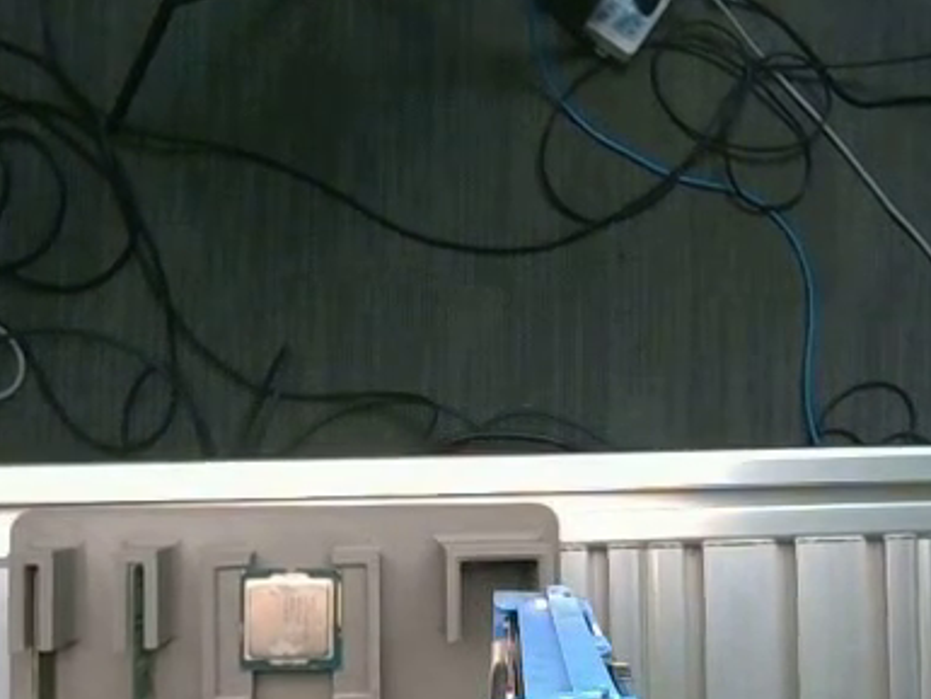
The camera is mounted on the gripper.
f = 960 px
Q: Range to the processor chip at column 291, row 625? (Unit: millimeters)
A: 356 millimeters
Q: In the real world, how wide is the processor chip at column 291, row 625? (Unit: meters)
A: 0.035 meters
